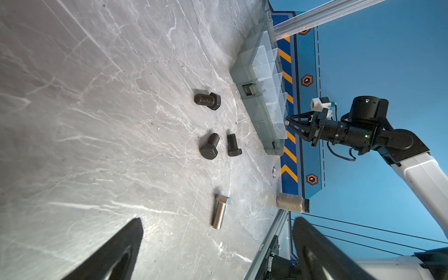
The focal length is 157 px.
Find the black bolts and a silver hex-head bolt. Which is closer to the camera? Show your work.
Black bolts: pixel (208, 101), depth ≈ 23.7 cm
Silver hex-head bolt: pixel (220, 210), depth ≈ 26.2 cm
Comparison: 23.7 < 26.2
Answer: black bolts
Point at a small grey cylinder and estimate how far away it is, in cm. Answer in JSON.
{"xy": [292, 203], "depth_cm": 56.1}
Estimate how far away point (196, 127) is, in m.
0.238
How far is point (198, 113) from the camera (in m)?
0.243
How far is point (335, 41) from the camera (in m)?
0.601
